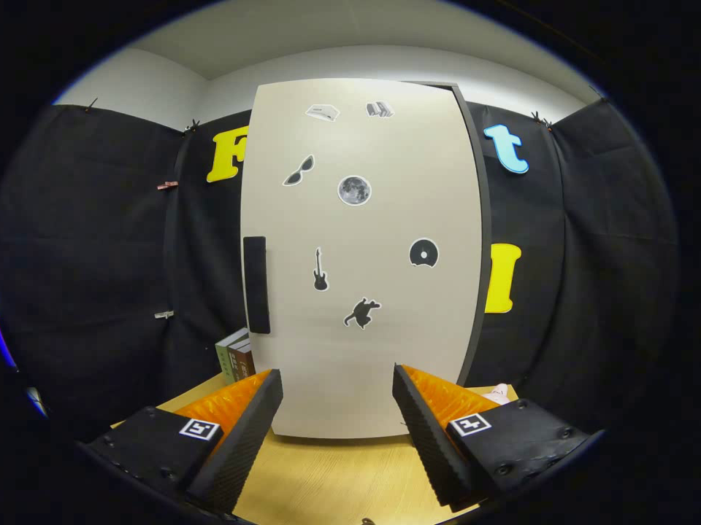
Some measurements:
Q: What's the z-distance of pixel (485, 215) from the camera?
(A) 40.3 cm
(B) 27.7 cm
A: (B)
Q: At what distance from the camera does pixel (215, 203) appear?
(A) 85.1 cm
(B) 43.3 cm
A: (A)
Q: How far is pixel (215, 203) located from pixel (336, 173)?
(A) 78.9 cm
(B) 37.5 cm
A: (A)
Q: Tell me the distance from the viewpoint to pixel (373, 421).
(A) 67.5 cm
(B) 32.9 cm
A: (B)
